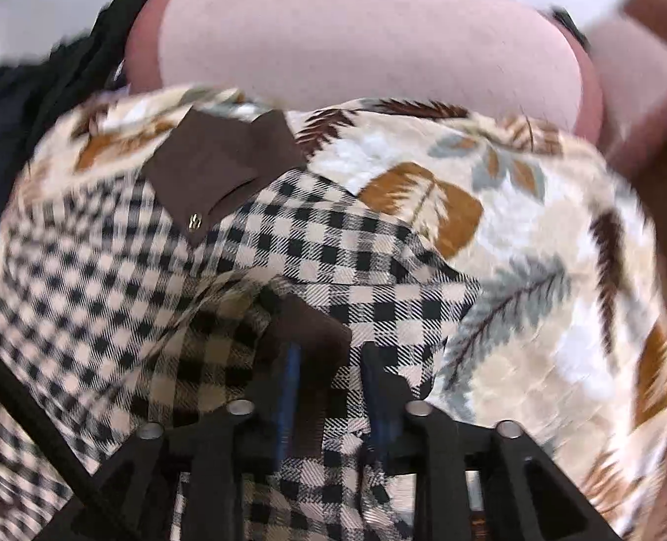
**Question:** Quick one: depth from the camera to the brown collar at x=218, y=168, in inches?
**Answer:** Roughly 10.0 inches from the viewpoint.

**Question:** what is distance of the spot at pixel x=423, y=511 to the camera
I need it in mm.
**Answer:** It's 46 millimeters away.

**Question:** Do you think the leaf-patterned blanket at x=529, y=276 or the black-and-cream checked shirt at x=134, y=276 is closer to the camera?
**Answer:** The black-and-cream checked shirt is in front.

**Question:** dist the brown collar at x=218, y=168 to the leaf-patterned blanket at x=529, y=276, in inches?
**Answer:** It's about 11.9 inches.

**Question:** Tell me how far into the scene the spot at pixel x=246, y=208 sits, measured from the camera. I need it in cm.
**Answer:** Roughly 23.7 centimeters from the viewpoint.

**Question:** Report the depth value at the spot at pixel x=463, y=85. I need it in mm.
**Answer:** Somewhere near 318 millimeters.

